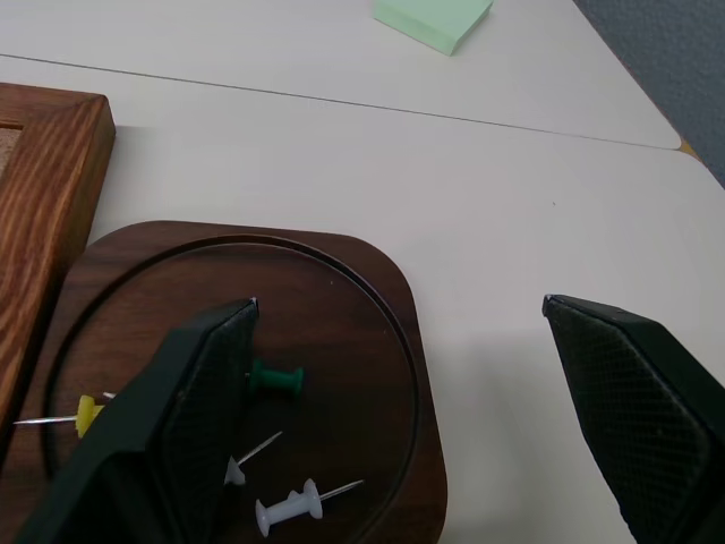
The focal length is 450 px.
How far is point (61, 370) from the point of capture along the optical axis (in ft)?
0.343

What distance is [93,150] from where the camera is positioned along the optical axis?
140 mm

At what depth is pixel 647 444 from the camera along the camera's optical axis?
0.067 metres

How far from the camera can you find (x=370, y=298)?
14.0 centimetres

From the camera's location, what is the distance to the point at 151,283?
4.85 inches

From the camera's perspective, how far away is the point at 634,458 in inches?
2.73

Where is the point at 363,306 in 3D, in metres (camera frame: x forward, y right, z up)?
(0.138, 0.002, -0.010)

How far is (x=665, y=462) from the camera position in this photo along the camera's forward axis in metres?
0.063

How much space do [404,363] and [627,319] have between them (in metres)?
0.064

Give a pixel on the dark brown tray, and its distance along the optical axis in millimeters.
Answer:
(340, 307), 135 millimeters

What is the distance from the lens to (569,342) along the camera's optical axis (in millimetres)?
90

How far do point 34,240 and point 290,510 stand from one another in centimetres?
9.5

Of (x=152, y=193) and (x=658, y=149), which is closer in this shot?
(x=152, y=193)

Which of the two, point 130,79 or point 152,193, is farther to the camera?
point 130,79

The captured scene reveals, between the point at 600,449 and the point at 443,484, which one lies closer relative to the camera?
the point at 600,449

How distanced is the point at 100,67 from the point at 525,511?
223 millimetres

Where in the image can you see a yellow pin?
(88, 414)

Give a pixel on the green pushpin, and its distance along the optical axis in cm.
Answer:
(274,380), 11.4 cm

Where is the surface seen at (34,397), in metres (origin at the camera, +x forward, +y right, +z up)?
(0.099, -0.072, -0.028)

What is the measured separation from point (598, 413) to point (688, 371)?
0.019 metres
